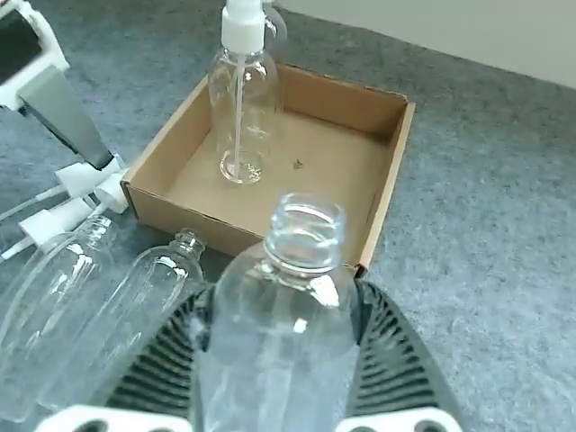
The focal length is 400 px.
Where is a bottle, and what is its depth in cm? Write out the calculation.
Location: (243, 76)
Endpoints: (210, 94), (278, 88)
Apparent size = sqrt((278 - 210)^2 + (94 - 88)^2) = 68 px
True size ≈ 4.1 cm
Depth = focal length * true size / apparent size = 400 * 4.1 / 68 = 24.1 cm
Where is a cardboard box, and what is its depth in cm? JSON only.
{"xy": [345, 130], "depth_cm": 33.7}
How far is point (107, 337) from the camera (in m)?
0.227
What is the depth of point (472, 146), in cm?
34.2
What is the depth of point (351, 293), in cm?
11.4
